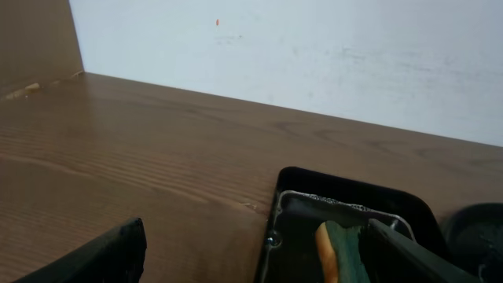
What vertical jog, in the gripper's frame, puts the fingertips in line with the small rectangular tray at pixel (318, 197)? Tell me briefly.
It's 14.6 cm down in the gripper's frame.
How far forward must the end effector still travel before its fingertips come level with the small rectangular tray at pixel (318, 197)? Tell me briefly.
About 20.5 cm.
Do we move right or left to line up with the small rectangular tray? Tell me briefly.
Confirmed: right.
